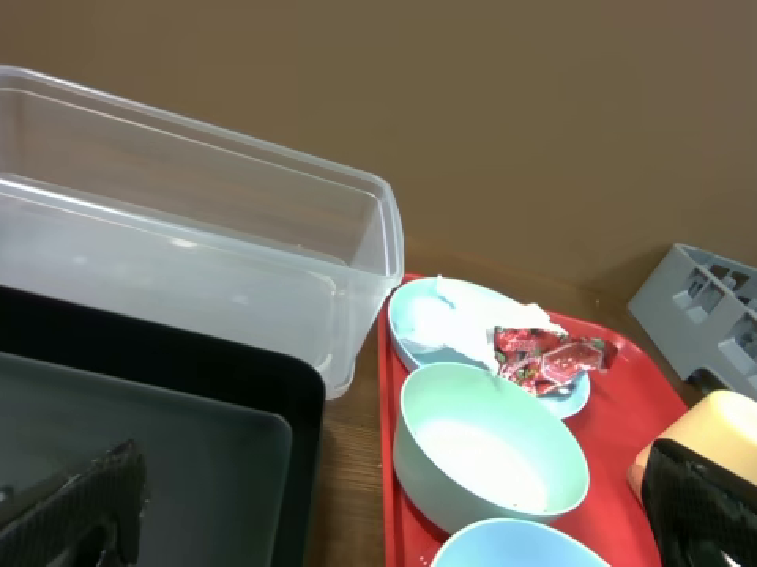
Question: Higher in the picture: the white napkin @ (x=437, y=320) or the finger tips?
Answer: In the picture, the white napkin @ (x=437, y=320) appears higher than the finger tips.

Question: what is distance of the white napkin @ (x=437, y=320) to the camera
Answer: 42.6 cm from the camera.

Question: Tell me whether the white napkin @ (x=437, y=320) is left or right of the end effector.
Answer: Confirmed: right.

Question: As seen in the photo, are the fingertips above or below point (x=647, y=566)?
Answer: In the photo, the fingertips are above point (x=647, y=566).

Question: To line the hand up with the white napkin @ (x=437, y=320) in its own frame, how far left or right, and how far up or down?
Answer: It's 3.1 cm right and 14.2 cm down.

